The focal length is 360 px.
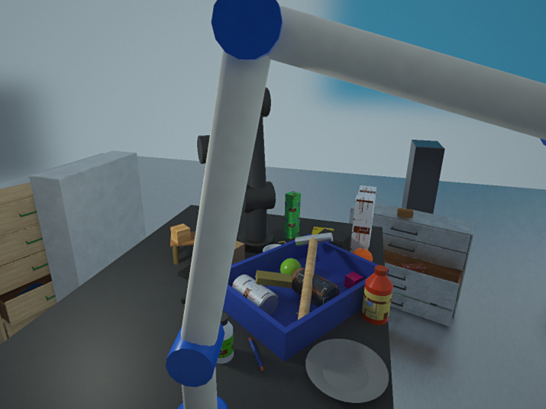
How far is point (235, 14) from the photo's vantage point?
14.10 inches

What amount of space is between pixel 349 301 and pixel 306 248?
32.5cm

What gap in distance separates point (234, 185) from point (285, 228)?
2.973 ft

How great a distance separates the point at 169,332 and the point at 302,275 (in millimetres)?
365

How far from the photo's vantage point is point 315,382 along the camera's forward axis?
70.8 cm

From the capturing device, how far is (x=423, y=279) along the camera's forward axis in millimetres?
2124

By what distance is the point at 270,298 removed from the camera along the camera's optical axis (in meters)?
0.896

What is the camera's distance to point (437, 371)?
1.886 metres

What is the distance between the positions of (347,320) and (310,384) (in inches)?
8.98

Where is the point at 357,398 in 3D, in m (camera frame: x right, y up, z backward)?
(0.159, -0.365, -0.680)

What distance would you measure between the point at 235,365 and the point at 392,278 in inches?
66.05

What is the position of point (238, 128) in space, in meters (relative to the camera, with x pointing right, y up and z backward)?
(-0.040, 0.088, -0.411)

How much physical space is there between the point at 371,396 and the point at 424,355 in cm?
152.5

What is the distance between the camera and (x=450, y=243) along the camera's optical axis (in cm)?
214.4

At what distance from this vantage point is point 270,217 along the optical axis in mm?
1537

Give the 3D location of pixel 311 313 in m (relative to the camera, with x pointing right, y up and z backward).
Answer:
(0.087, -0.248, -0.818)

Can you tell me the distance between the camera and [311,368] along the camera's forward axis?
746mm

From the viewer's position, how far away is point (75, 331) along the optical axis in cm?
85.1
